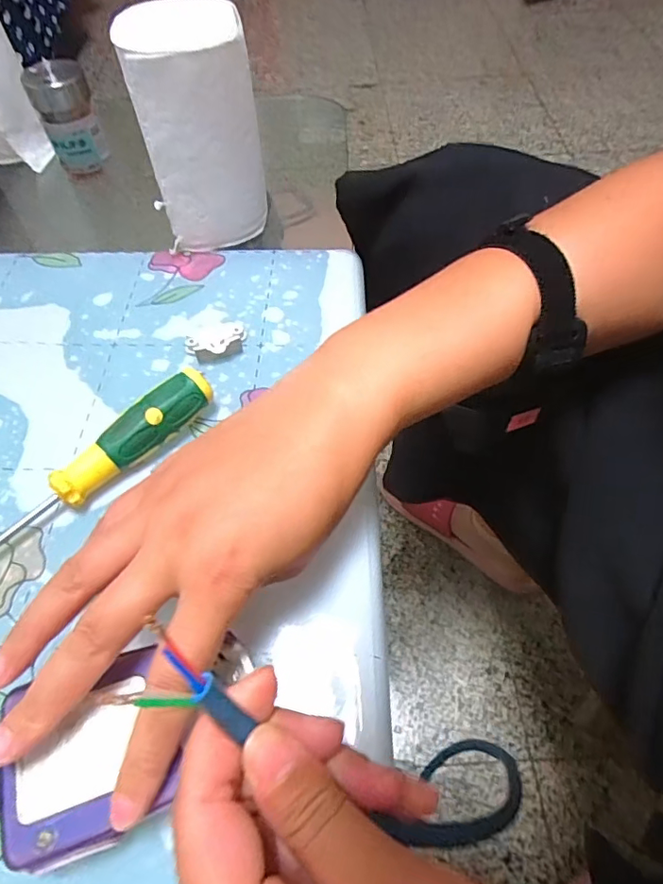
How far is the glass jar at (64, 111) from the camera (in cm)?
43.3
